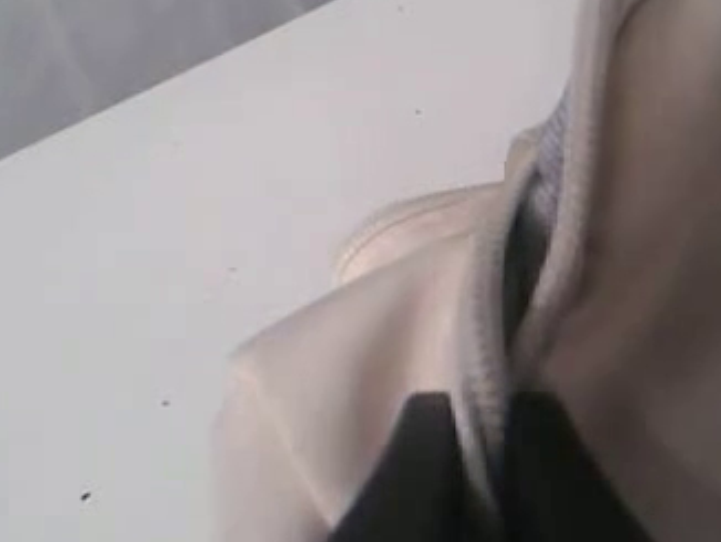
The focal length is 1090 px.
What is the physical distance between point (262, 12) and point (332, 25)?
0.075m

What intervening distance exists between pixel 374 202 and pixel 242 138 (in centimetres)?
8.3

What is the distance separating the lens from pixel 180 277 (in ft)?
1.485

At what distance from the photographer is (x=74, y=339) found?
17.79 inches

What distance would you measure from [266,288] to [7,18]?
207 millimetres

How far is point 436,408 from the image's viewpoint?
112mm

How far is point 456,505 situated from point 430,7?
434 millimetres

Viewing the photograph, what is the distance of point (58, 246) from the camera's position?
0.488 m

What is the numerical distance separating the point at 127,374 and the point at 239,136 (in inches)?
4.78

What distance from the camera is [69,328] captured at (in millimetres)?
456

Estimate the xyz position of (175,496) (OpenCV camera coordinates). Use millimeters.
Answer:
(-63, 77, 393)

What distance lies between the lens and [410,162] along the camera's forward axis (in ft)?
1.473

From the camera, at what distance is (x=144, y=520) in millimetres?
391

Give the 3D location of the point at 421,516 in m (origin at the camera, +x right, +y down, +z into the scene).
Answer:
(0.005, 0.020, 0.091)

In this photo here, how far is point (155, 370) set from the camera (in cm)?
42.8

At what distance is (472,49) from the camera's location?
0.479 m

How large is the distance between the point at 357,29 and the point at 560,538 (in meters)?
0.446

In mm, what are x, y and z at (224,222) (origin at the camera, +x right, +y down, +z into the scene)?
(-57, -21, 463)
